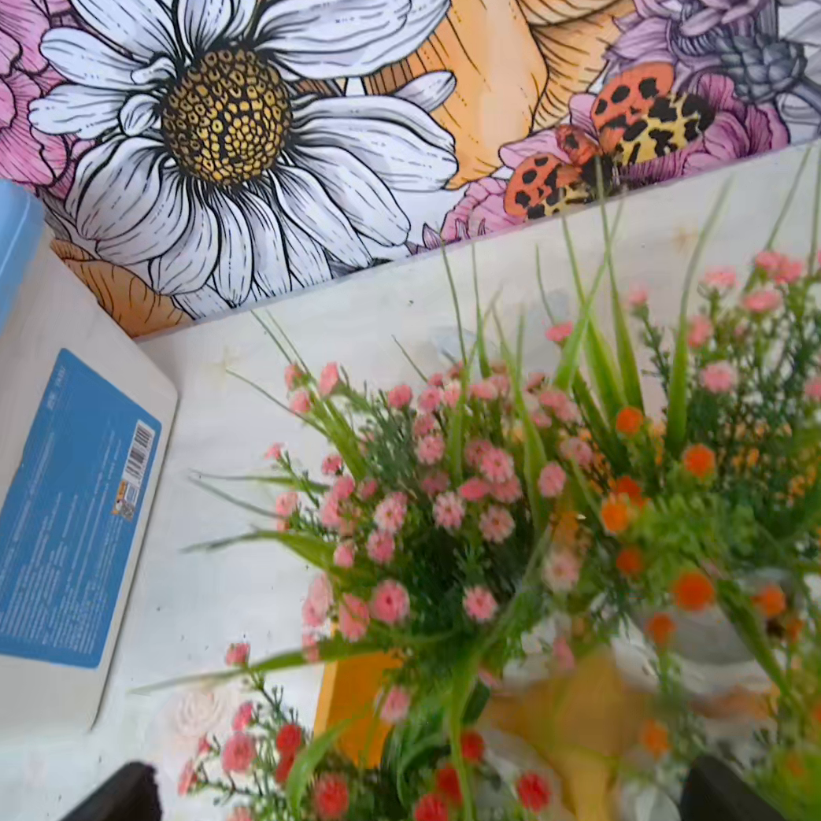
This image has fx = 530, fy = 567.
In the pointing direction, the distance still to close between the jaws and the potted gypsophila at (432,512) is 9.5 centimetres.
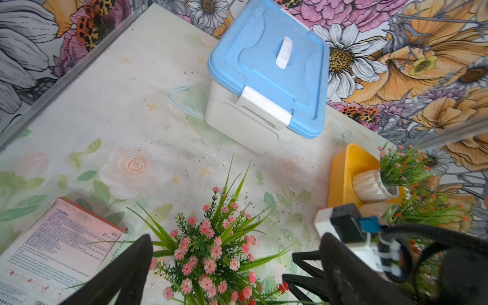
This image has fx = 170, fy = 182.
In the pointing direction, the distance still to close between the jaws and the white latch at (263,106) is 21.9 centimetres.
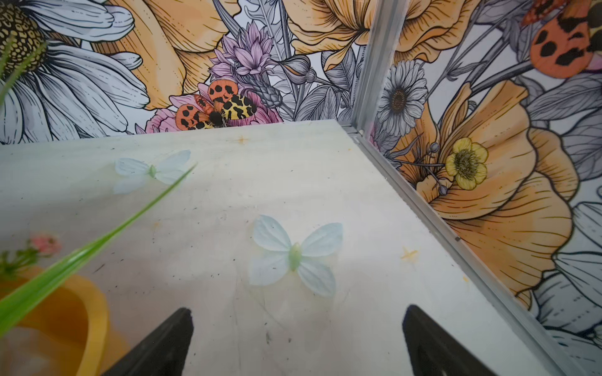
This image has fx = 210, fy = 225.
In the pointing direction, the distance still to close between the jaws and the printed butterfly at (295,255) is 11.0 centimetres.
